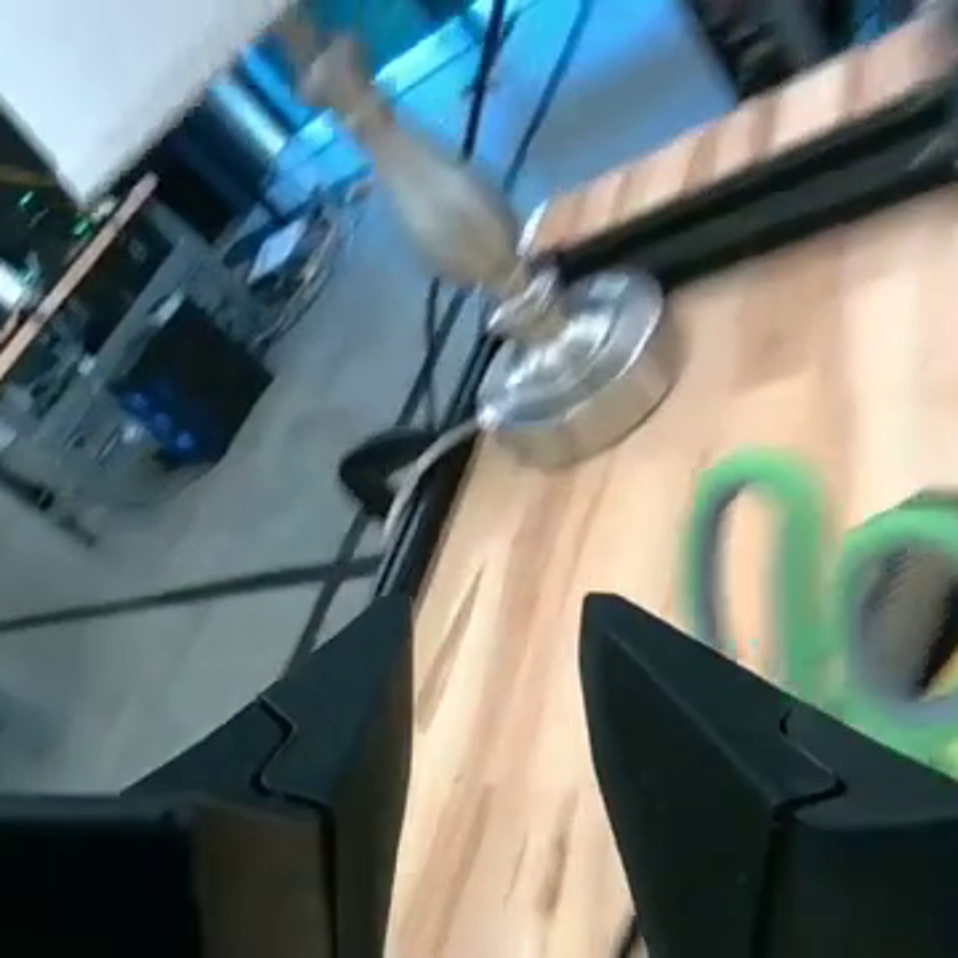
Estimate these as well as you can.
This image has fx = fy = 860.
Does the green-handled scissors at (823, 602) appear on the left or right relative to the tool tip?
right
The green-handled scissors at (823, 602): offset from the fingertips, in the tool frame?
0.146 m right / 0.102 m down / 0.206 m forward
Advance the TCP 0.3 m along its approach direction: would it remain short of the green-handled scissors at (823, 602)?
no
